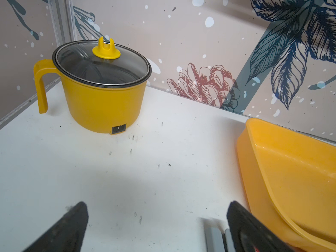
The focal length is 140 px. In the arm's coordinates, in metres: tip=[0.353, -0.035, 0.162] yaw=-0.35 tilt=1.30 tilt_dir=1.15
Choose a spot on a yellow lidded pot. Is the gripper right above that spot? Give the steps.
Yellow lidded pot: pixel (103, 100)
Going straight down, the gripper lands at: (129, 251)
Gap right in the picture ~ -0.078 m
Gap up in the picture ~ 0.172 m
Picture right, in the arm's axes = (cos(yaw), sin(yaw)) = (cos(-0.35), sin(-0.35)) = (0.939, -0.343)
Picture up, in the arm's axes = (-sin(yaw), cos(yaw)) = (0.343, 0.939)
Move = gap right * picture right + gap up * picture up = -0.078 * (0.939, -0.343) + 0.172 * (0.343, 0.939) = (-0.014, 0.188) m
Goal = tip + move = (0.353, -0.035) + (-0.014, 0.188) = (0.339, 0.153) m
Length of the move = sqrt((-0.014)**2 + 0.188**2) = 0.189 m
Lined up (within 0.02 m)? 0.189 >= 0.02, so no
